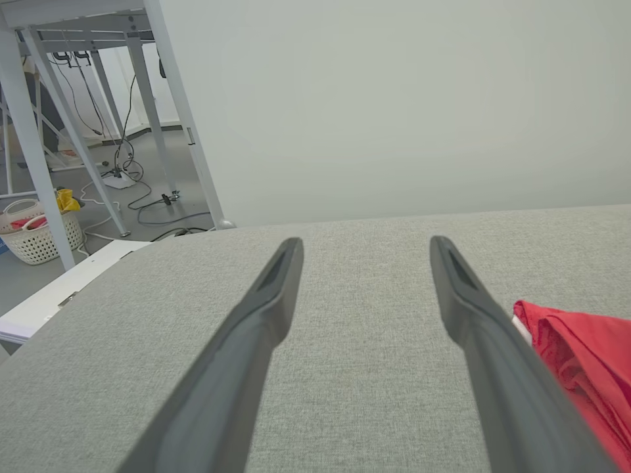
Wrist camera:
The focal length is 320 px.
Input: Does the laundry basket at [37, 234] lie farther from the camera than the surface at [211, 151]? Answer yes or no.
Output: Yes
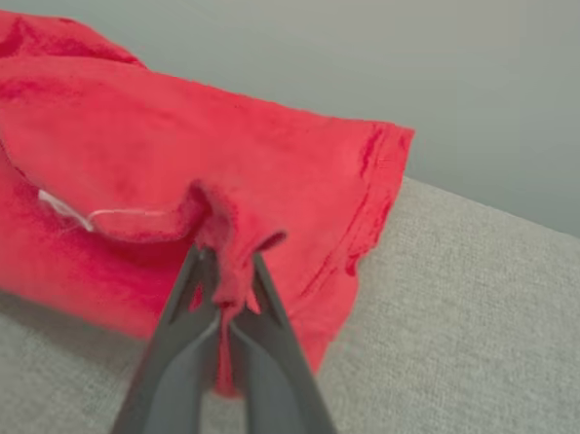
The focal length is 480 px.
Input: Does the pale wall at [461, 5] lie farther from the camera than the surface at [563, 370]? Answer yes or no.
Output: Yes
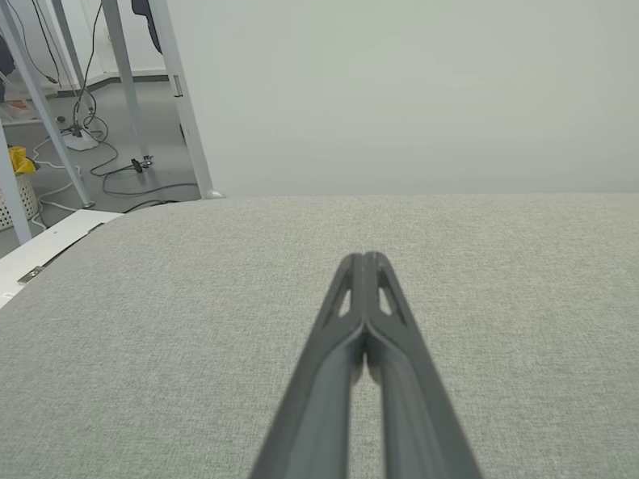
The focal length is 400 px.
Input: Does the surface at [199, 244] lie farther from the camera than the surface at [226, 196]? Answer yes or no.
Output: No
